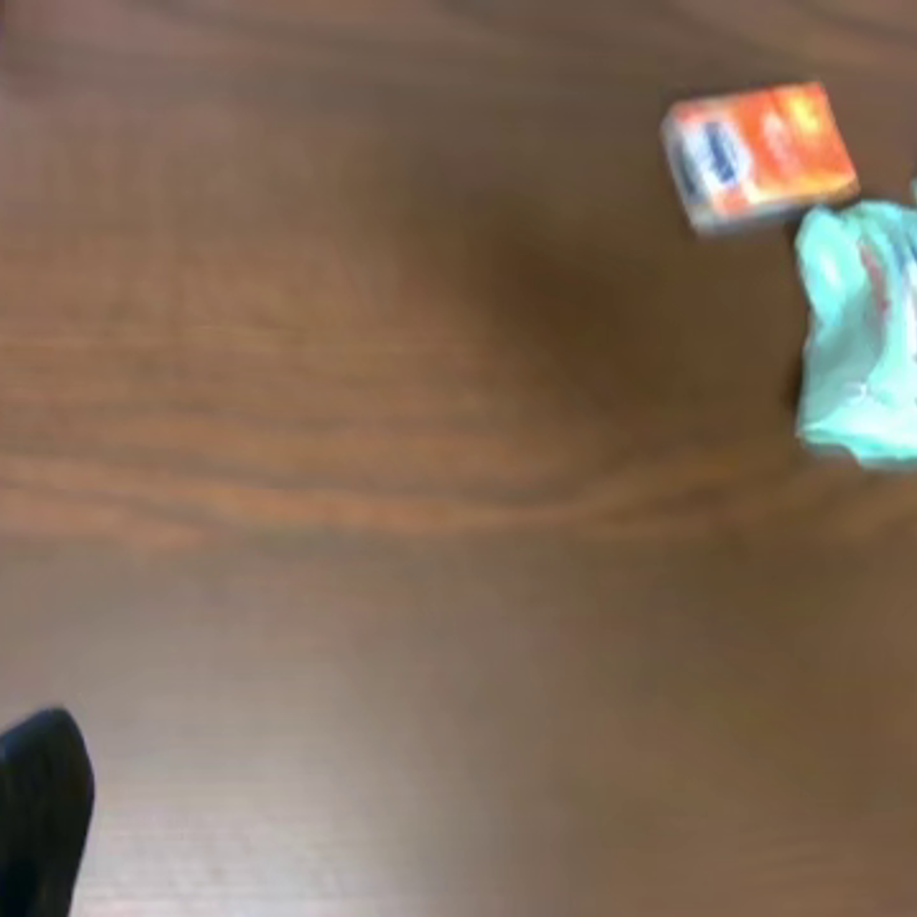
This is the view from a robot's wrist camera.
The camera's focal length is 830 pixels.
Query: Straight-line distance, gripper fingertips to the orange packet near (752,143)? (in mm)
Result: ~345 millimeters
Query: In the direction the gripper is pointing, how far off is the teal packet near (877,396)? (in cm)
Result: ~25.6 centimeters
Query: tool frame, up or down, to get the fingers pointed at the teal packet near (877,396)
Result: down
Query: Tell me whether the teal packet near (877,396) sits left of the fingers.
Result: no
